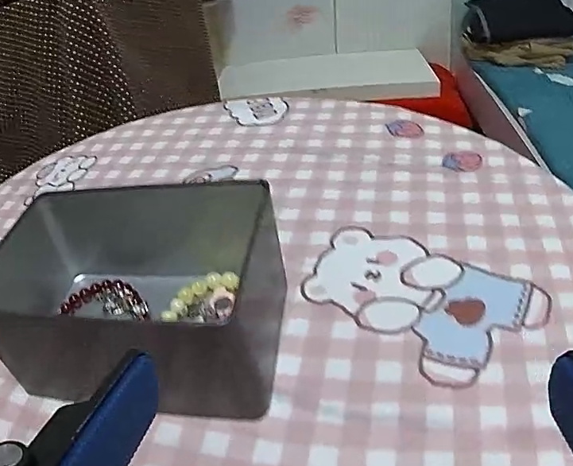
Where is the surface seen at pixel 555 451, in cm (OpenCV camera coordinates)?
(11.1, 9.5, 17.1)

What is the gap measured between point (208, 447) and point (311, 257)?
0.132 meters

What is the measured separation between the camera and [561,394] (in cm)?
9.6

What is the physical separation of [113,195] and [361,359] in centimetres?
15.7

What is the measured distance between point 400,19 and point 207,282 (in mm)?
1395

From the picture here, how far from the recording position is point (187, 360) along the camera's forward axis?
187 millimetres

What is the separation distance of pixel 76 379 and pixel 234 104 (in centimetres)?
34.0

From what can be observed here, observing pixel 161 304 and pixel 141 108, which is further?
pixel 141 108

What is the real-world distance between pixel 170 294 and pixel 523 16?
127.8cm

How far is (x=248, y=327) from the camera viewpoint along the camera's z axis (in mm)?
189

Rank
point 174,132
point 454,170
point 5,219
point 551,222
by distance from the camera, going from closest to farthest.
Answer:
point 551,222
point 454,170
point 5,219
point 174,132

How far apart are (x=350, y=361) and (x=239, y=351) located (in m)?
0.070

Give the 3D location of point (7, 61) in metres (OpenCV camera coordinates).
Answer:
(-0.535, -0.310, 0.776)

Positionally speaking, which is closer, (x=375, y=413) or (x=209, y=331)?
(x=209, y=331)

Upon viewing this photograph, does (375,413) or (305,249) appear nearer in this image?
(375,413)

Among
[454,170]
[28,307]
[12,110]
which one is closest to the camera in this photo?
[28,307]

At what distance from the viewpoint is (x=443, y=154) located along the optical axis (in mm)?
364

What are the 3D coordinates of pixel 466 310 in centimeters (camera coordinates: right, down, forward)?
(9.3, 4.1, 24.3)

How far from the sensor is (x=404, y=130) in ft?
1.312

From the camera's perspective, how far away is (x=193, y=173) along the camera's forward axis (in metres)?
0.391

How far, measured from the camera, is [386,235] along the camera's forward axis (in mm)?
300

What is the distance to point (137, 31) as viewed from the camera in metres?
0.853

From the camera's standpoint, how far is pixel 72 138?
0.830m
